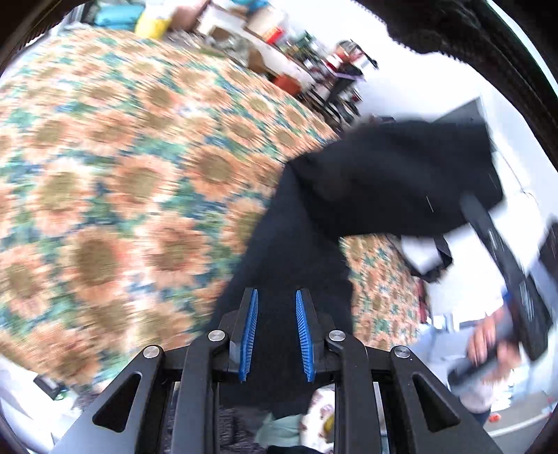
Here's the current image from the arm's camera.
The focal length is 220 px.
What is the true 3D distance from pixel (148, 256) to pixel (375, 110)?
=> About 304.6 cm
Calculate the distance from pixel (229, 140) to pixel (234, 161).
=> About 4.1 cm
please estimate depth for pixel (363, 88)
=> About 200.7 cm
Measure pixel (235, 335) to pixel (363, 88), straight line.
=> About 288.3 cm
